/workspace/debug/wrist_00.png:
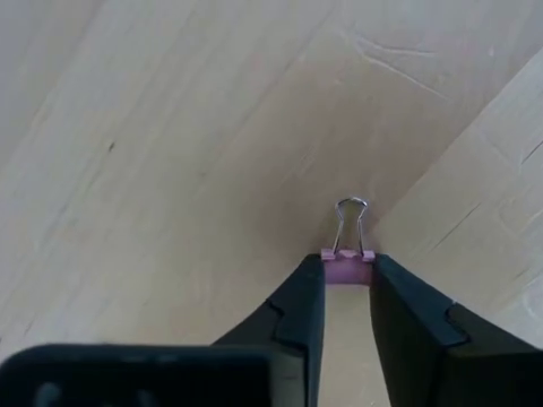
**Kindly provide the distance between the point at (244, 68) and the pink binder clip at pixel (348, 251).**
About 0.059m

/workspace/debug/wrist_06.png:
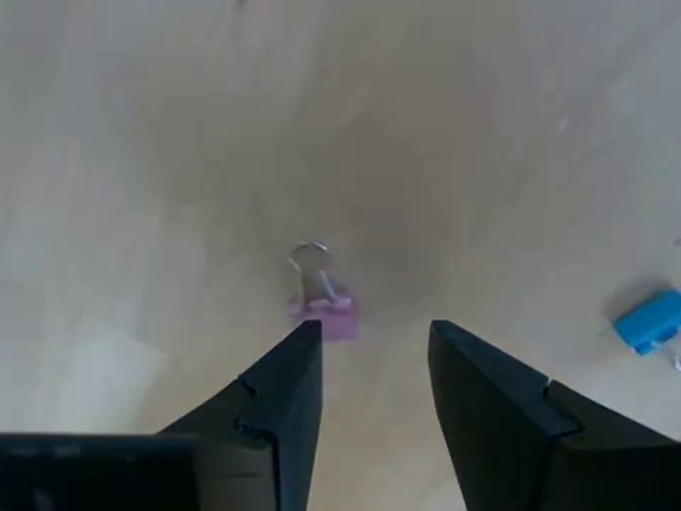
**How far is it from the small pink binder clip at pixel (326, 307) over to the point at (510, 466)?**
About 0.057m

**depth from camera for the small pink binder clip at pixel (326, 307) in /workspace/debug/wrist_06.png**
About 0.113m

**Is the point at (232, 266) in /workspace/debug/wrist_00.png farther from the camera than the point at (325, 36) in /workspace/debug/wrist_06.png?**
Yes

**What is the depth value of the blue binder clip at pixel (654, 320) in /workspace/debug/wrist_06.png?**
About 0.110m

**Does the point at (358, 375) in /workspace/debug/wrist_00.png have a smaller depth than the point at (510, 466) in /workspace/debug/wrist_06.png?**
No

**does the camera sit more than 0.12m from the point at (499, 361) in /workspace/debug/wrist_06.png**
No

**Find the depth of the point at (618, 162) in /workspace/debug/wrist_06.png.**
About 0.097m

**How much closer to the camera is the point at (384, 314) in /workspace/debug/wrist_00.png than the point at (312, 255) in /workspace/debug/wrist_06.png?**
0.032m

